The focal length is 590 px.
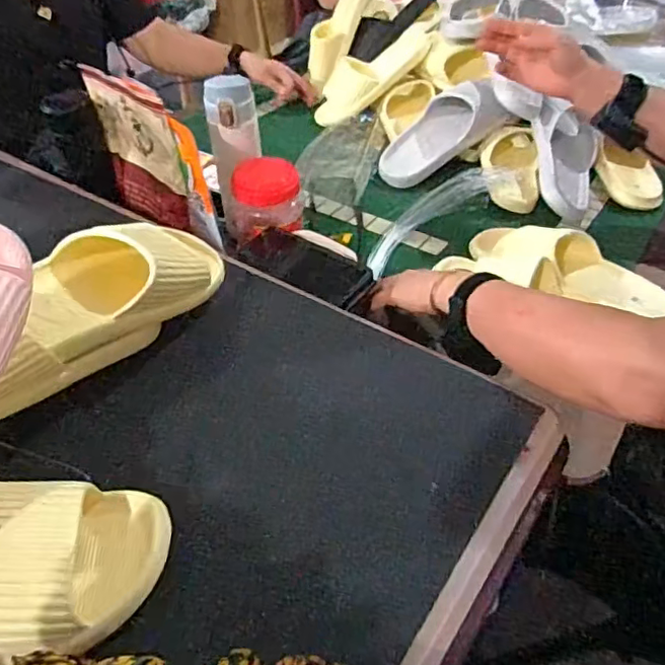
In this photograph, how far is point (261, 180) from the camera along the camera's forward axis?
2.396ft

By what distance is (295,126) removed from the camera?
1250mm

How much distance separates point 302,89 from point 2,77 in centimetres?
58.6

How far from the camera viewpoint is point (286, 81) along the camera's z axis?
120.4 centimetres

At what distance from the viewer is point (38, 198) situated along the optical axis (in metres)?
0.800

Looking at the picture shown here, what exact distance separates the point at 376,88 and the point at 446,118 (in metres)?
0.178

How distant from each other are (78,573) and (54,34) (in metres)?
1.162

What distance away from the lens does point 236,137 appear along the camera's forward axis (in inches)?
29.35

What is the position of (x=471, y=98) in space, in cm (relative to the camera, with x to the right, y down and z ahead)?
(22.6, -38.0, 95.1)

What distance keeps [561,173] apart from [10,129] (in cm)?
106.2

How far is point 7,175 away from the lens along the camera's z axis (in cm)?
77.1

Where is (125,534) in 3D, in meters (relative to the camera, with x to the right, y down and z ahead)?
(-0.140, 0.136, 0.397)

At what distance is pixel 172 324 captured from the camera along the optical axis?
1.848 feet

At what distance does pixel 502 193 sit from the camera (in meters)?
0.916

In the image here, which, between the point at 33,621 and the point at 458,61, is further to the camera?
the point at 458,61

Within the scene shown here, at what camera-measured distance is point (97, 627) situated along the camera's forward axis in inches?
13.70

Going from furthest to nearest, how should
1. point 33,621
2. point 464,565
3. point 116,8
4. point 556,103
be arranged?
point 116,8 > point 556,103 > point 464,565 > point 33,621

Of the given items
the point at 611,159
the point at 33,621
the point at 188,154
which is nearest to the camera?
the point at 33,621

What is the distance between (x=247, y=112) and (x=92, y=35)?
2.352ft

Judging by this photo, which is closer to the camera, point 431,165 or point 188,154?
point 188,154

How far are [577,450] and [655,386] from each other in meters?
0.200

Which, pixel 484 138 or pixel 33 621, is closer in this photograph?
pixel 33 621

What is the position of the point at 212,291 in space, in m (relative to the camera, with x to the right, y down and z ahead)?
(-0.118, -0.040, 0.577)
